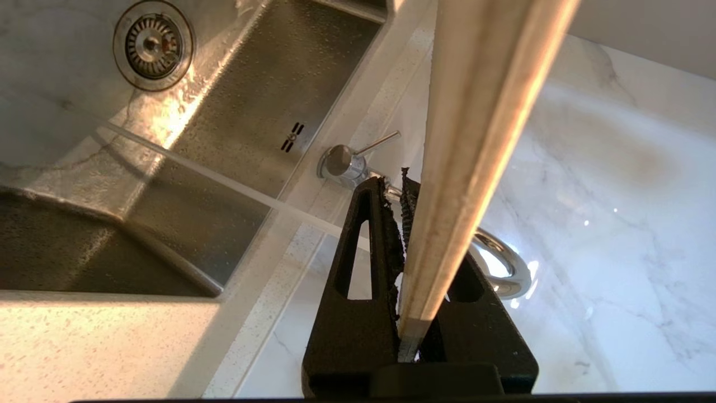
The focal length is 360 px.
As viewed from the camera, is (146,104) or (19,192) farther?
(146,104)

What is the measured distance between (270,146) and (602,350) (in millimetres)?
560

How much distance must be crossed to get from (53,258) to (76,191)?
3.51 inches

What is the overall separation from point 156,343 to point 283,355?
8.46 inches

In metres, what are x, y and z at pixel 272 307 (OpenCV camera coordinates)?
(-0.136, 0.165, 0.567)

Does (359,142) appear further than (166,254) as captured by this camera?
Yes

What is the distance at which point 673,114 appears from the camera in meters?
0.580

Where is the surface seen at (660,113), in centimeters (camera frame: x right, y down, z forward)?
(50.0, -14.7, 58.3)

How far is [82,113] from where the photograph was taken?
42.6 centimetres

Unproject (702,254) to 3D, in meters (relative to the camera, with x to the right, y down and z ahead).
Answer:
(0.499, 0.076, 0.511)

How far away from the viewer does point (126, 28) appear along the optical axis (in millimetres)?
426

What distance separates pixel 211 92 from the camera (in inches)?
22.62

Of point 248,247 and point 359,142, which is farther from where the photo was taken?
point 359,142

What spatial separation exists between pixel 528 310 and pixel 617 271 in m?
0.144

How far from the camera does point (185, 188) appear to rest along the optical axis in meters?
0.540

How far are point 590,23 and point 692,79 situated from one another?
19.1 cm

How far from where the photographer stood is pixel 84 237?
0.466m

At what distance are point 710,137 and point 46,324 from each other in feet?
2.831

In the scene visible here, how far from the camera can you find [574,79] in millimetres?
620

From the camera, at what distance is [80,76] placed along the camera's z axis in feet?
1.332

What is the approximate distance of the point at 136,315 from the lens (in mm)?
336
